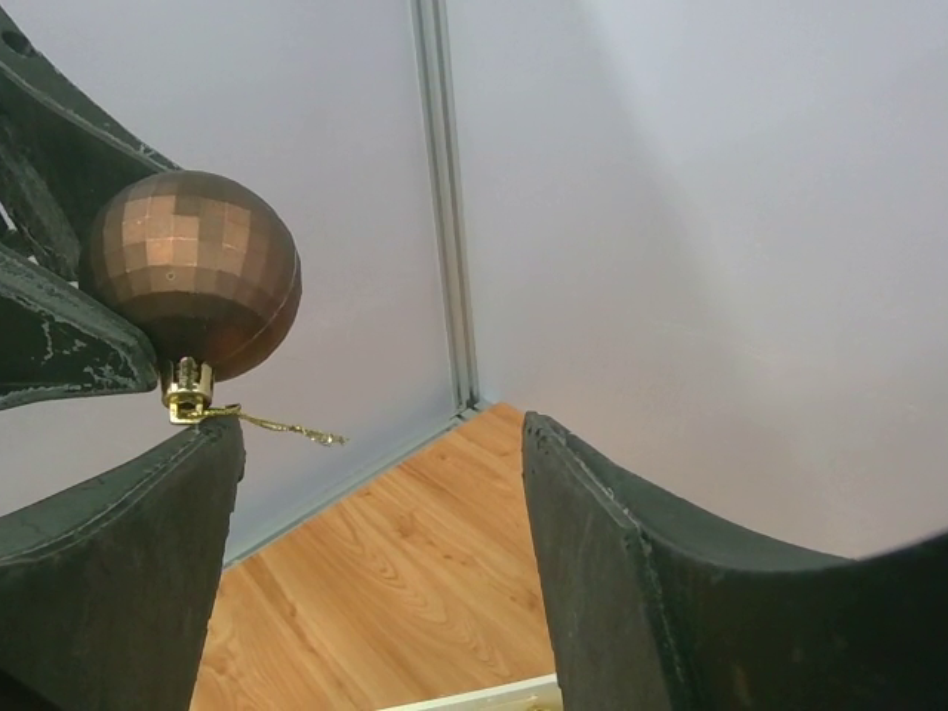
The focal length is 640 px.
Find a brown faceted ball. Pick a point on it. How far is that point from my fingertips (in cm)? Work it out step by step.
Where the fingertips would meet: at (378, 428), depth ≈ 14.9 cm
Brown faceted ball: at (190, 265), depth ≈ 12.5 cm
Forward = object depth - fingertip depth = 12.5 - 14.9 = -2.4 cm
Right of the fingertips ≈ -3.6 cm
Down from the fingertips ≈ -3.5 cm
Total distance = √(forward² + right² + down²) = √((-2.4)² + (-3.6)² + (-3.5)²) = 5.6 cm
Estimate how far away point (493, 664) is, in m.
0.640
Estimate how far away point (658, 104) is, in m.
0.607
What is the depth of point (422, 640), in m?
0.674
